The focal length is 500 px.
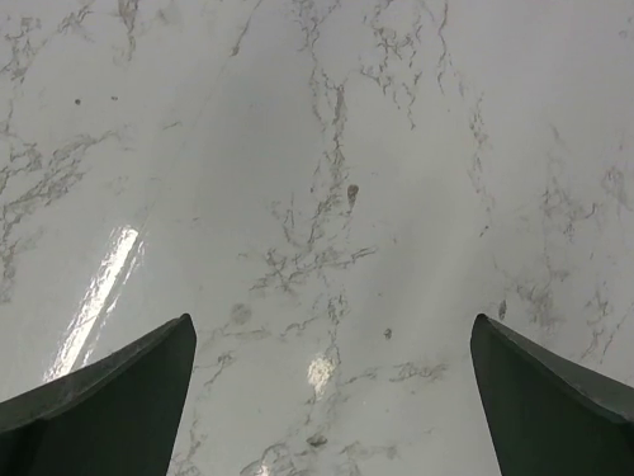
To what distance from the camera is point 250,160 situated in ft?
1.074

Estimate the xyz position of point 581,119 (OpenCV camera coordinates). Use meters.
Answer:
(0.186, -0.083, 0.343)

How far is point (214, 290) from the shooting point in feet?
1.049

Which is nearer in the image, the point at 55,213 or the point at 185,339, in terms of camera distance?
the point at 185,339

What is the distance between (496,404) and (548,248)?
24.1 cm

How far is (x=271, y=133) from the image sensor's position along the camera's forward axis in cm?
32.9

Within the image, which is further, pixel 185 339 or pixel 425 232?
pixel 425 232

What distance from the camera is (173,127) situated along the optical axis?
32.6 cm

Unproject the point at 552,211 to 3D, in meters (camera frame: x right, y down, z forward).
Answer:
(0.163, -0.018, 0.337)

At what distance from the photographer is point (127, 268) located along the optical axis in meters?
0.318

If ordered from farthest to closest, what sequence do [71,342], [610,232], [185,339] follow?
1. [610,232]
2. [71,342]
3. [185,339]

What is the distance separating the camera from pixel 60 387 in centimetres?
9.4

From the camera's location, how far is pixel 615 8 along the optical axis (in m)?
0.351

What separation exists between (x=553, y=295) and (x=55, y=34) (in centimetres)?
37.0

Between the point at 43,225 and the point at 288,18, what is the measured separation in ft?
0.678

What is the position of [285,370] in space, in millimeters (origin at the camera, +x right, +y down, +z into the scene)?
(-20, 85, 318)

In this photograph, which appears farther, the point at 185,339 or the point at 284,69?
the point at 284,69

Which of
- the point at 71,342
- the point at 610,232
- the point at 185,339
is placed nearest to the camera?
the point at 185,339

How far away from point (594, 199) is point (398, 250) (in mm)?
145

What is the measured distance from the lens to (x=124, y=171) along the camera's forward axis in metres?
0.322

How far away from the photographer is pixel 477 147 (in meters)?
0.337

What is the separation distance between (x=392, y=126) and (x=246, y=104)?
0.097m

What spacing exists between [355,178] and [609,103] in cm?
19.1
